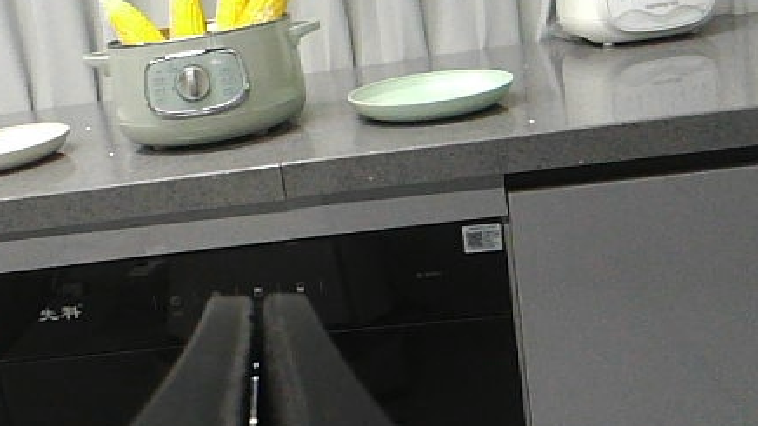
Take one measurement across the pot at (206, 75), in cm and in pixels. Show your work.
True size ≈ 12.2 cm
Opposite edges: (200, 36), (216, 139)
Size in pixels = √((216 - 200)² + (139 - 36)²) = 104 px
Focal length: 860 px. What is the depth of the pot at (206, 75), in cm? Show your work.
Depth = focal length · true size / size in pixels = 860 · 12.2 / 104 = 100.9 cm
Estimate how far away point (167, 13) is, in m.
1.547
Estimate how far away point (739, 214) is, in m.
0.883
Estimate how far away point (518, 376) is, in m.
0.956
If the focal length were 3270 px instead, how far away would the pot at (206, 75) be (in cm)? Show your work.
Depth = focal length · true size / size in pixels = 3270 · 12.2 / 104 = 383.6 cm
